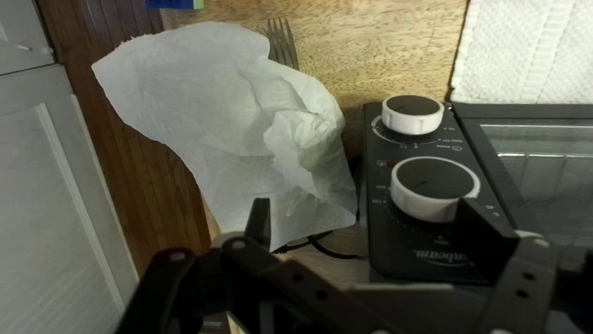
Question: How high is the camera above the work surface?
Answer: It's 0.322 m up.

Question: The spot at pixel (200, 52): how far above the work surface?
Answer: It's 0.044 m up.

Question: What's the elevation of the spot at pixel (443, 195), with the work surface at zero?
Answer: Its height is 0.171 m.

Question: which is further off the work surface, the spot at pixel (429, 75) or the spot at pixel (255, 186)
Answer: It's the spot at pixel (255, 186).

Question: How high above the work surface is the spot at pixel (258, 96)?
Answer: Its height is 0.034 m.

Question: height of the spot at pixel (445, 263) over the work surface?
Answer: Its height is 0.196 m.

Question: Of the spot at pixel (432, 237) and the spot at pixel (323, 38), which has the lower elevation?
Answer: The spot at pixel (323, 38) is lower.

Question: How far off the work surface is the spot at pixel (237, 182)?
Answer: It's 0.031 m up.

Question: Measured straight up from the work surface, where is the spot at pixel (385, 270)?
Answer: Its height is 0.200 m.

